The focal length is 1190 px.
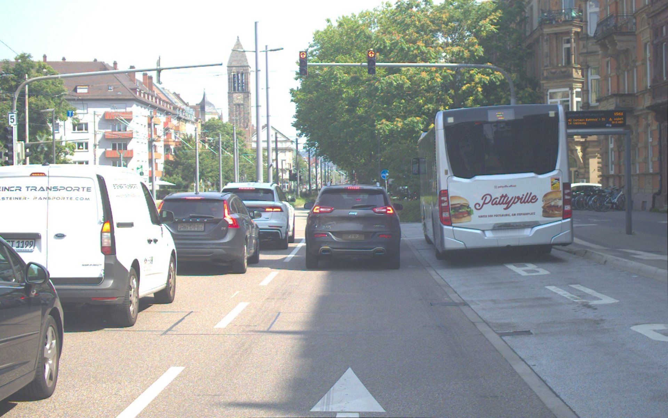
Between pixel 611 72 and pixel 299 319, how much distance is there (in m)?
51.0

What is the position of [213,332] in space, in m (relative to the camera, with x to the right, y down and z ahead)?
(-1.28, 1.37, 12.88)

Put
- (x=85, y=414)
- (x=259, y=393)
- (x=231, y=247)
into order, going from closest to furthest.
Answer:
(x=85, y=414) → (x=259, y=393) → (x=231, y=247)

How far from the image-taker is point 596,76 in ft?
209

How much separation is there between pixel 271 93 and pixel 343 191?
3917 centimetres

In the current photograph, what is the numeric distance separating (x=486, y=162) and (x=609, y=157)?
55899 mm

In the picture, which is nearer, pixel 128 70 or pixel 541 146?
pixel 541 146

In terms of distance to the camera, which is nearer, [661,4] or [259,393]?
[259,393]

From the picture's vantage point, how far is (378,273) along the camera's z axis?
71.2 ft

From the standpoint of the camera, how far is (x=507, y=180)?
882 inches

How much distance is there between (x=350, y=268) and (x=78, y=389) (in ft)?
45.6

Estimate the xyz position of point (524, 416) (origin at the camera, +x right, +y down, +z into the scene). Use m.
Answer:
(1.34, 1.45, 8.26)

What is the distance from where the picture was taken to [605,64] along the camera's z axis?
63.3 m

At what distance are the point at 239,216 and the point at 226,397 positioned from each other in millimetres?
12337

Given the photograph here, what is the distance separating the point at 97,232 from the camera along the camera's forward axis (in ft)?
41.4

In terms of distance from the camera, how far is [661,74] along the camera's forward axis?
53.2 m

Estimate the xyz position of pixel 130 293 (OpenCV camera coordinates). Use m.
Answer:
(-2.15, 0.94, 12.75)

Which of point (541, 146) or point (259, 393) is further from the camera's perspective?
point (541, 146)

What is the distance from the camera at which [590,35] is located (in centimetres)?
7669

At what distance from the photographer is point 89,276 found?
1263 centimetres

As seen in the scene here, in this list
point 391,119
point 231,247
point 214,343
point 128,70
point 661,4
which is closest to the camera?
point 214,343

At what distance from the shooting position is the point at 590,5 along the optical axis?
76.5m

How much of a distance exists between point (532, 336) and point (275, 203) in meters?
16.8
